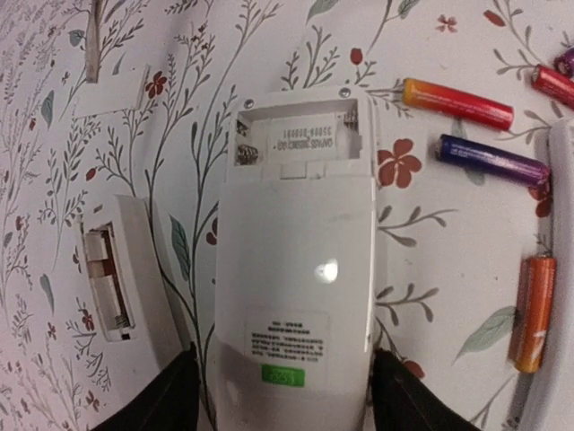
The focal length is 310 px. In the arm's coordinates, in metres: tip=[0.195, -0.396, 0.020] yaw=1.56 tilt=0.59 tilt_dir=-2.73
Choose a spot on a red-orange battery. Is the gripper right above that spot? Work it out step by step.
Red-orange battery: pixel (541, 267)
Where the gripper would land: (285, 366)
Gap right in the image ≈ 0.091 m
Gap up in the image ≈ 0.031 m
Image right, in the arm's axes = (cos(yaw), sin(yaw)) = (cos(1.56), sin(1.56)) = (0.011, 1.000)
Image up, in the arm's axes = (-sin(yaw), cos(yaw)) = (-1.000, 0.011)
Move = gap right × image right + gap up × image up = 0.091 × (0.011, 1.000) + 0.031 × (-1.000, 0.011) = (-0.030, 0.091) m
New position = tip + move = (0.195, -0.396) + (-0.030, 0.091) = (0.165, -0.305) m
Length of the move = √((-0.030)² + 0.091²) = 0.096 m
Lined up (within 0.02 m)? 0.096 ≥ 0.02, so no
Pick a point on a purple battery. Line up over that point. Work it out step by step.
Purple battery: pixel (463, 153)
Where the gripper would land: (285, 366)
Gap right in the image ≈ 0.061 m
Gap up in the image ≈ 0.072 m
Image right, in the arm's axes = (cos(yaw), sin(yaw)) = (cos(1.56), sin(1.56)) = (0.011, 1.000)
Image up, in the arm's axes = (-sin(yaw), cos(yaw)) = (-1.000, 0.011)
Move = gap right × image right + gap up × image up = 0.061 × (0.011, 1.000) + 0.072 × (-1.000, 0.011) = (-0.071, 0.062) m
New position = tip + move = (0.195, -0.396) + (-0.071, 0.062) = (0.124, -0.334) m
Length of the move = √((-0.071)² + 0.062²) = 0.094 m
Lined up before the move (within 0.02 m)? 0.094 ≥ 0.02, so no
